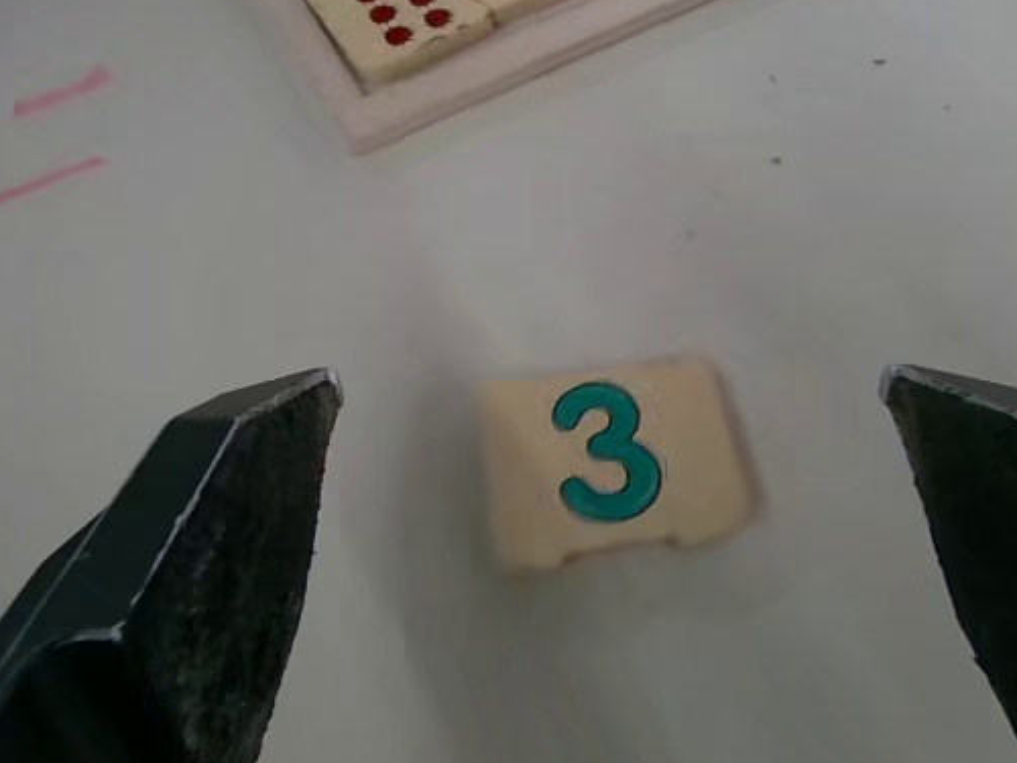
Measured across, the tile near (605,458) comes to 1.4 in.
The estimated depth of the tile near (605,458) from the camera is 4.5 in.
